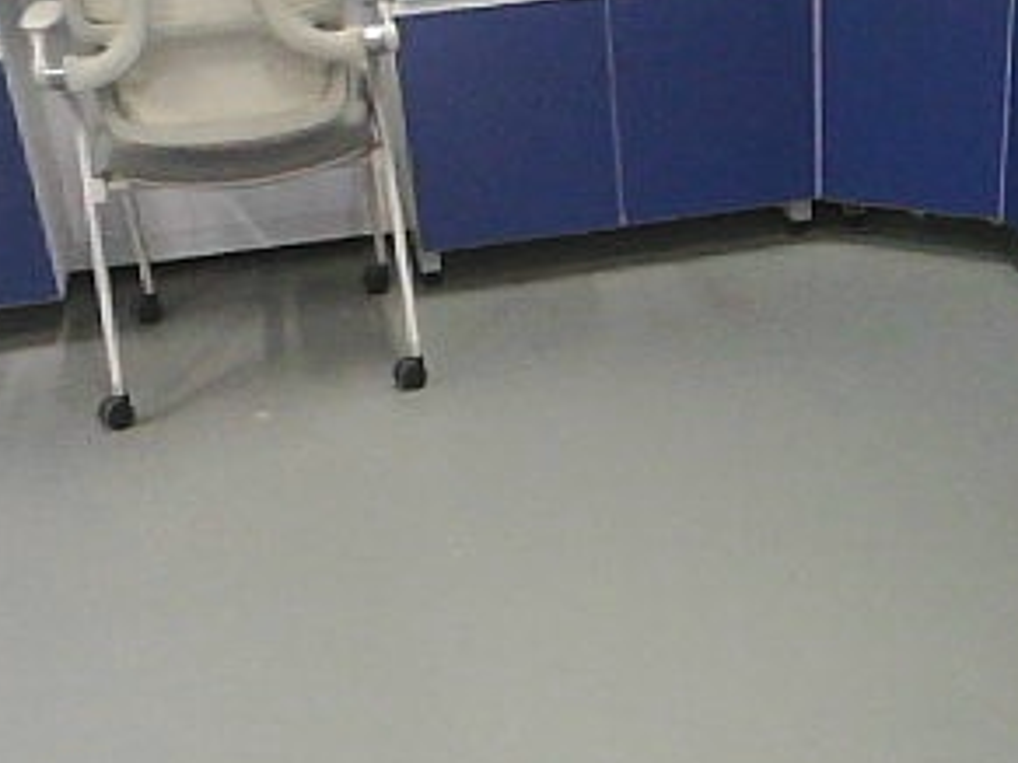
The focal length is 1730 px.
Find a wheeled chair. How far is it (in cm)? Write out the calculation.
Pixel: (222, 36)
Edges: (77, 145), (393, 101)
Size in the image = √((393 - 77)² + (145 - 101)²) = 319 px
Physical size ≈ 48.9 cm
Distance from the camera = focal length × physical size / size in the image = 1730 × 48.9 / 319 = 265.2 cm
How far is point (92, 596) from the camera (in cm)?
222.3
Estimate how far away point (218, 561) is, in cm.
228.6
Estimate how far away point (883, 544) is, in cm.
219.0
